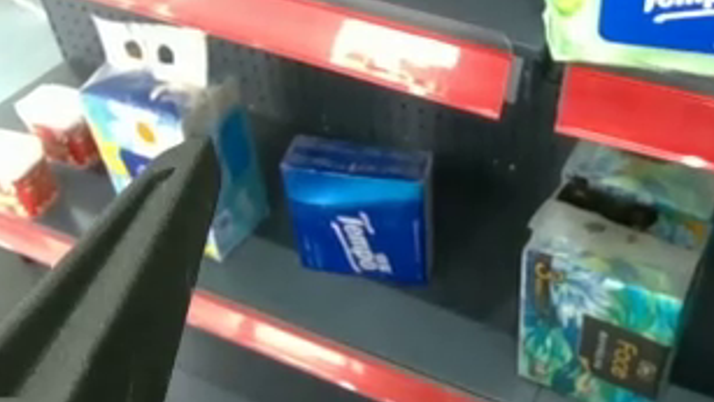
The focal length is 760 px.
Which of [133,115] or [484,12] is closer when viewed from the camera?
[484,12]

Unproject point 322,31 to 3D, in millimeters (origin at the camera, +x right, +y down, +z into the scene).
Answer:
(-20, -106, 488)

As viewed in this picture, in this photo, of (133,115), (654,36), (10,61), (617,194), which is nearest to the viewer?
(654,36)

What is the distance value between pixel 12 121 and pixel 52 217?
0.541 feet

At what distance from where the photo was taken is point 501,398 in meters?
0.712

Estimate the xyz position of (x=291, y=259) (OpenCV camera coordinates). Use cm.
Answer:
(-6.8, 6.3, 86.4)

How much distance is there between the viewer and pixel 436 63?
0.454 meters

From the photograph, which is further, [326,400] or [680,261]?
[326,400]

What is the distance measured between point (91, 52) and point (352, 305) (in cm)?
61.3

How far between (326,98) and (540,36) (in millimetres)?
569

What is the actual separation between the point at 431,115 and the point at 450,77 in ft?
1.535

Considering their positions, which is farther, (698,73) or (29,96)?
(29,96)

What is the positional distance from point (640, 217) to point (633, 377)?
0.140 metres

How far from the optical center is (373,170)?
0.745 m

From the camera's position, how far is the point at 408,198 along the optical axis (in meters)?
0.734

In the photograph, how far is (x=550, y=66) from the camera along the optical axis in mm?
446

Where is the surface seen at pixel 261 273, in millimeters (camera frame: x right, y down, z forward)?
(-100, 77, 854)

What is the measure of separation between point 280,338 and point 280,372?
400mm

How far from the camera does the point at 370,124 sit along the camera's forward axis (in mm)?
976

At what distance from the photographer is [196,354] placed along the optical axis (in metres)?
1.221

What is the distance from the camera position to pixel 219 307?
2.720 feet

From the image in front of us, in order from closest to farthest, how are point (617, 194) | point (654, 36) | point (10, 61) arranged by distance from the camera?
point (654, 36)
point (617, 194)
point (10, 61)

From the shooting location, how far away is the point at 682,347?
0.738 meters
